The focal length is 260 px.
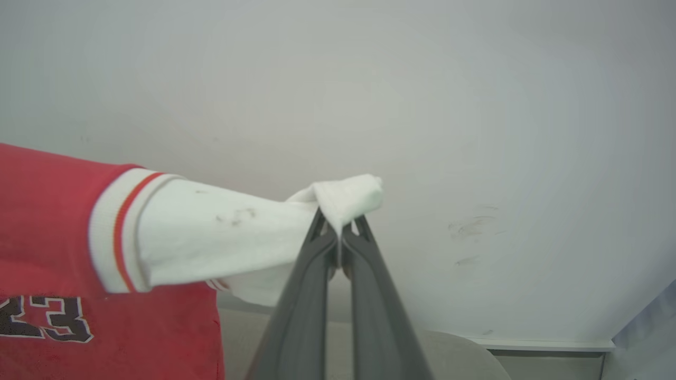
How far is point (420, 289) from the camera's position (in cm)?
59.3

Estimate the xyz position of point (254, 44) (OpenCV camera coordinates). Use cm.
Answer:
(-11.8, -20.7, 36.9)

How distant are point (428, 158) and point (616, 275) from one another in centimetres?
54.7

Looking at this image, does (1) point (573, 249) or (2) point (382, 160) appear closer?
(2) point (382, 160)

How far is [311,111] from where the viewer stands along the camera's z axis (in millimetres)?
409

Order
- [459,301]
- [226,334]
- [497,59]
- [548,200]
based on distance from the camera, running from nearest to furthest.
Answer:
[497,59] → [226,334] → [548,200] → [459,301]

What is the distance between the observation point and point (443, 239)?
20.39 inches

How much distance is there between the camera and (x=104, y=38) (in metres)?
0.37

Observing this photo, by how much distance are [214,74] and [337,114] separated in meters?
0.20

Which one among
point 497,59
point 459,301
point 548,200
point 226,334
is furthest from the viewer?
point 459,301

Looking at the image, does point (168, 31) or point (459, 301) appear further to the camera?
point (459, 301)

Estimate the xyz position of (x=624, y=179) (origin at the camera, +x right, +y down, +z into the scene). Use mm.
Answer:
(511, -12, 430)

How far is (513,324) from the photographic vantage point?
64.2 centimetres

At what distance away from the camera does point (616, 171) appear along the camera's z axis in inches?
16.67

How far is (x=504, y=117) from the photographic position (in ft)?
1.30

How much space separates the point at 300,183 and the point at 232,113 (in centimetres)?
16.3

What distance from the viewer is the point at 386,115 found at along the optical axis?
0.41 m

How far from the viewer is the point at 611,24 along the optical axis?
32.4 cm

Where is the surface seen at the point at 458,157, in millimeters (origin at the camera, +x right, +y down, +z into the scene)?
(205, -50, 431)

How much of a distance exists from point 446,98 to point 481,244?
31.2cm

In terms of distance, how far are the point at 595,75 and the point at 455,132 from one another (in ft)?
0.69

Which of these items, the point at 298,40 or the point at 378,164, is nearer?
the point at 298,40

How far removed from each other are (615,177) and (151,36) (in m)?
0.80
